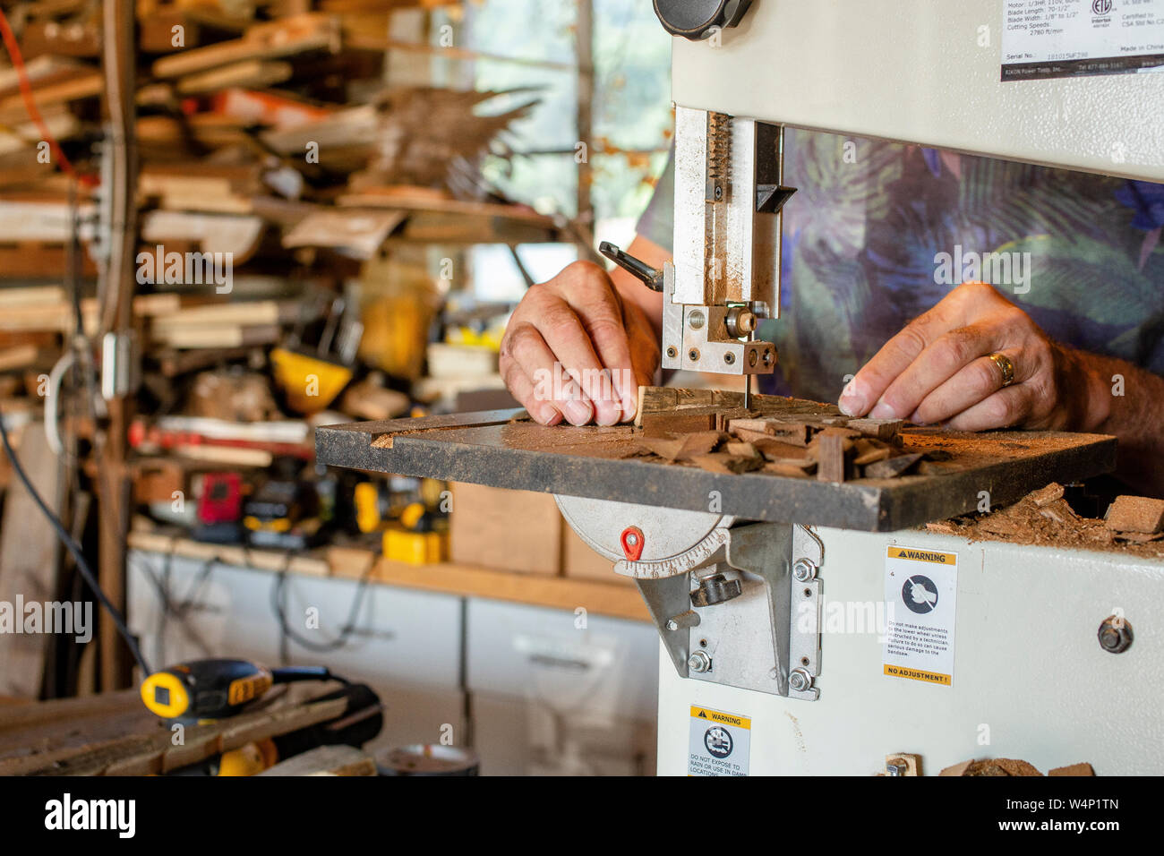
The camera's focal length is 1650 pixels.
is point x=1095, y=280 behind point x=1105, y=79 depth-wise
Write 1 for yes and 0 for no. 1
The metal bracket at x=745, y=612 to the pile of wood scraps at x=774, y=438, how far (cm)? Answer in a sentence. Measured point to point, the metal bracket at x=745, y=612 and the pile of wood scraps at x=774, y=438 are 12.1cm apart.
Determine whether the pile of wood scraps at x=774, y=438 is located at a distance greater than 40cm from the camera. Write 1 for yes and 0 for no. 1
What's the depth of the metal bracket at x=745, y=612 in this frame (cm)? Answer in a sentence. The camera's distance to the metal bracket at x=745, y=612 comes out to 94.2cm.
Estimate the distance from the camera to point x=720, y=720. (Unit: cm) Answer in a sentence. From the look of it, point x=720, y=720 is 96.0cm from the camera.
